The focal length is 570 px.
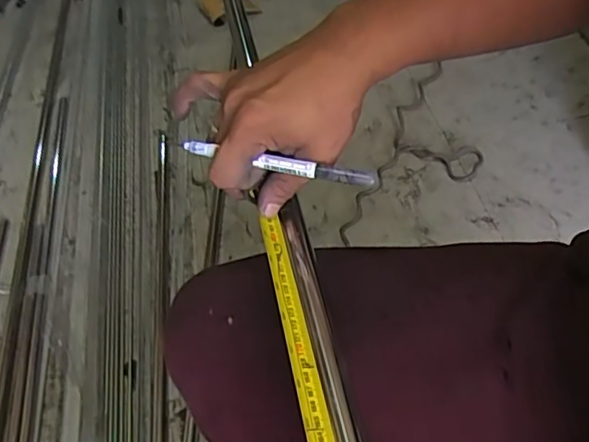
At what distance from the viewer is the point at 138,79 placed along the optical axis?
1.621m

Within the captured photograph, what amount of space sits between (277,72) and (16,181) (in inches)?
45.31

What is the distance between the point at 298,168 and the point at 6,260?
99.7cm

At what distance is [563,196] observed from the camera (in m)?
1.228

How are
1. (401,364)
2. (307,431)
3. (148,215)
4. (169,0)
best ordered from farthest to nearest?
(169,0), (148,215), (401,364), (307,431)

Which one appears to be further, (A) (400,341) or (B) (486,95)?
(B) (486,95)

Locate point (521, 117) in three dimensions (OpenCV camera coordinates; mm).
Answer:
(573, -261, 1409)

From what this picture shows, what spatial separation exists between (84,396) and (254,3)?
131.0 cm

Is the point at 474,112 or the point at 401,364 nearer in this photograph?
the point at 401,364

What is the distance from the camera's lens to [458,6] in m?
0.389

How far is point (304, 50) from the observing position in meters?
0.411

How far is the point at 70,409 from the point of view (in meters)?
0.989

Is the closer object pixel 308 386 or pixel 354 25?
pixel 308 386

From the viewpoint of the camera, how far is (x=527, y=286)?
1.279 ft

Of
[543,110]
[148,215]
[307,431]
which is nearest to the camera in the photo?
[307,431]

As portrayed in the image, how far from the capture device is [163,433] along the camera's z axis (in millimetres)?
969

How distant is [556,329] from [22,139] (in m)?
1.423

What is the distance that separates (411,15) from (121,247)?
971 millimetres

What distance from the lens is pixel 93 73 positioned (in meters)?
1.630

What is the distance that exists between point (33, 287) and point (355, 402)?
3.130ft

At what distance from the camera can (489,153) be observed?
1321 millimetres

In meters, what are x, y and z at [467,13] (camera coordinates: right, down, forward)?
(0.121, -0.145, 0.393)

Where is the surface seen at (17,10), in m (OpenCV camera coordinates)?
(-0.868, -0.662, 1.841)
